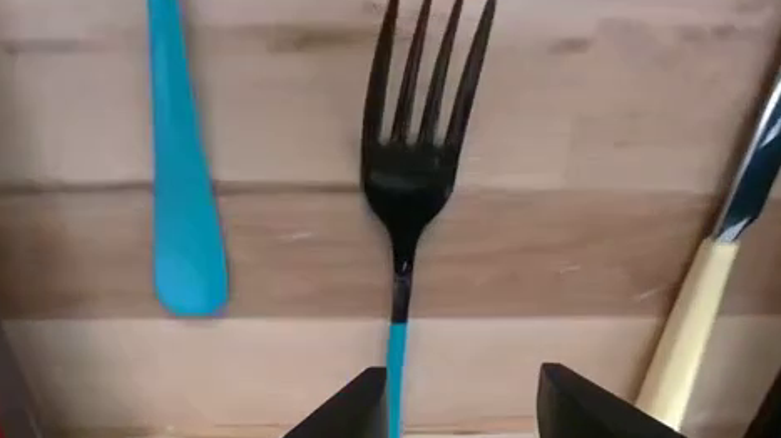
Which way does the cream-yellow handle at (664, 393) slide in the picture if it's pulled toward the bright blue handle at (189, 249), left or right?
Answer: Left.
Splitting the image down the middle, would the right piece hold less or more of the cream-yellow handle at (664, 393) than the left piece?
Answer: More.
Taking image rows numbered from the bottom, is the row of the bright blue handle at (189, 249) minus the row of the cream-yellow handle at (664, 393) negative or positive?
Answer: Positive.
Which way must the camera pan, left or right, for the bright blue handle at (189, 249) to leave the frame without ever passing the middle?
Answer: Right.
